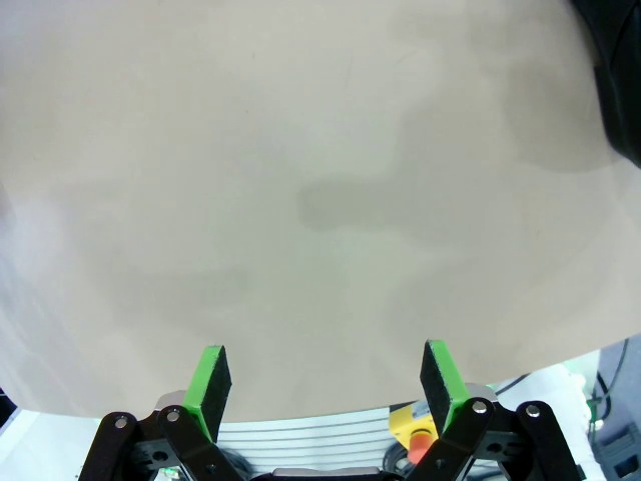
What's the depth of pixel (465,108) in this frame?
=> around 21.8 cm
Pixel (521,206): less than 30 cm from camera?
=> yep
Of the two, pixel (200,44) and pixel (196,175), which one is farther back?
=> pixel (196,175)
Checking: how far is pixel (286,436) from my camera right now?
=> around 60.1 cm
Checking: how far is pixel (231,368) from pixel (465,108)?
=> around 31.5 cm
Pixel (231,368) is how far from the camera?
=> around 35.0 cm
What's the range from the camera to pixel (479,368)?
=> around 30.8 cm
